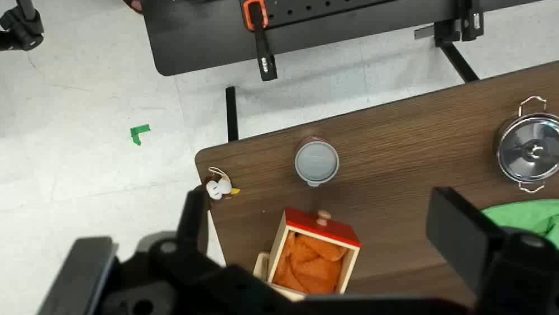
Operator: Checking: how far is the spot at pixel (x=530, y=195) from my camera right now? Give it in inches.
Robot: 27.0 inches
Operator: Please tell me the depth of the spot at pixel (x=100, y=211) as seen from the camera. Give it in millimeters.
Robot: 1550 millimeters
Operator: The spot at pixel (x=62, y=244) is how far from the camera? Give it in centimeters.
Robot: 158.3 centimeters
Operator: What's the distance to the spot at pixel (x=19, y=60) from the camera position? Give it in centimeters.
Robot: 141.0 centimeters
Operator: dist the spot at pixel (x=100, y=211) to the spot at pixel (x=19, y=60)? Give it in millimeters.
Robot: 622 millimeters
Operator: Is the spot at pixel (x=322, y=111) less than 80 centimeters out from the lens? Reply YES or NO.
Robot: NO
